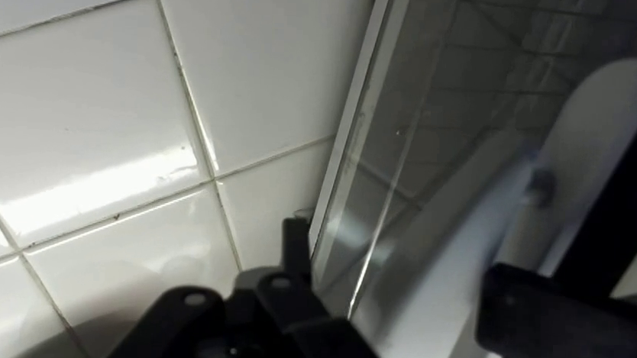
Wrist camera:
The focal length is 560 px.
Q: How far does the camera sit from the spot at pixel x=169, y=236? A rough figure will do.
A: 33 centimetres
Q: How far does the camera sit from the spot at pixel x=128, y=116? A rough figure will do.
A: 28 centimetres
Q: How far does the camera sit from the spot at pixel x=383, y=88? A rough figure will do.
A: 30 centimetres
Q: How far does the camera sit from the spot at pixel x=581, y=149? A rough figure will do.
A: 16 centimetres
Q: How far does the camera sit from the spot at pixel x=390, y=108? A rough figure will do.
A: 31 centimetres
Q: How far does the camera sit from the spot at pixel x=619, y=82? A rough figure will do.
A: 15 centimetres
